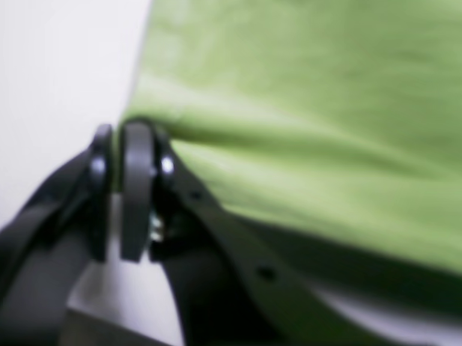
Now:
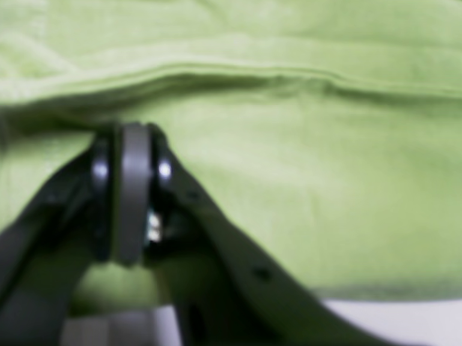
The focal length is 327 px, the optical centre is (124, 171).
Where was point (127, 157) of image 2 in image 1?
moved
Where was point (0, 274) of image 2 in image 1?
on the gripper
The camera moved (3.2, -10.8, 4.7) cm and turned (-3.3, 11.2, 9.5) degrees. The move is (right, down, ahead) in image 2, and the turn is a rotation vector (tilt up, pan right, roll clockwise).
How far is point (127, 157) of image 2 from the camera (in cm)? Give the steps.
In image 1: it moved, so can't triangulate
Depth ≈ 9.5 cm
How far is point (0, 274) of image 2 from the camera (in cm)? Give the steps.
In image 1: it moves with the camera, so can't triangulate
Depth ≈ 6.4 cm
